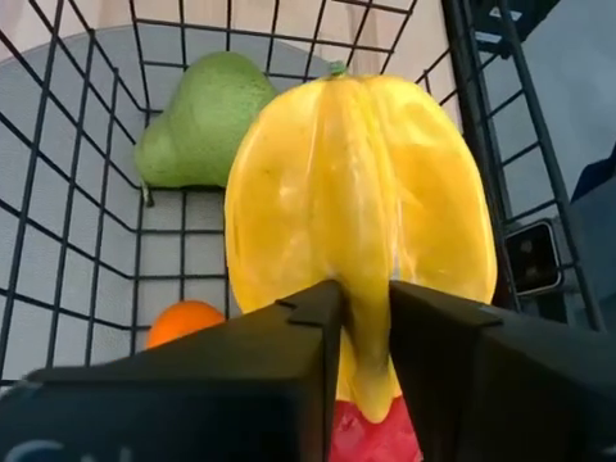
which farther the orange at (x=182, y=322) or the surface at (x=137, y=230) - The surface at (x=137, y=230)
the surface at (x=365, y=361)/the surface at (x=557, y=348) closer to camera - The surface at (x=557, y=348)
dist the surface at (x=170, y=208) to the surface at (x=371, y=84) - 19 centimetres
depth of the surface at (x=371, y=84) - 10 centimetres
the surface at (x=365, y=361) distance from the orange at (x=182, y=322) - 13 centimetres
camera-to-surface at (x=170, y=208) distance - 26 centimetres
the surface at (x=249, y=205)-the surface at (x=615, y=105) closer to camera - The surface at (x=249, y=205)
